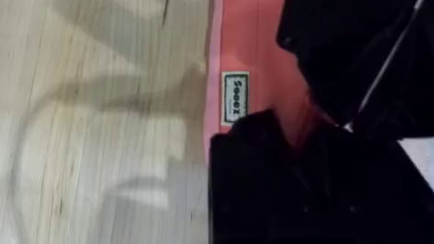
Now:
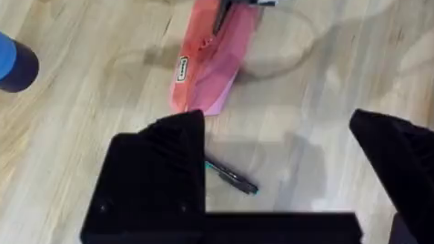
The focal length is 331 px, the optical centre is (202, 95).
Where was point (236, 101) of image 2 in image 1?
hidden
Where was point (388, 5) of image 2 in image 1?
out of view
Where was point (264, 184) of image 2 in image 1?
out of view
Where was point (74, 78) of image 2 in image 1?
[0, 141]
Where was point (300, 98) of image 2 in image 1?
hidden
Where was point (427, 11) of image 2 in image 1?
out of view
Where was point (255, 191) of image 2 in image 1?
out of view
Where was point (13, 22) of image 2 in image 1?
out of view
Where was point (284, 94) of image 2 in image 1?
hidden
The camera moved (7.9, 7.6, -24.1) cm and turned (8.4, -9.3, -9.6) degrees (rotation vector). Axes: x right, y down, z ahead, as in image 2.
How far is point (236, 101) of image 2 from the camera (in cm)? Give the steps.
In image 1: hidden, so can't triangulate
Depth ≈ 48.1 cm
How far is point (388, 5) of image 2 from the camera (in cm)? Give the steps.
In image 1: out of view, so can't triangulate
Depth ≈ 49.7 cm
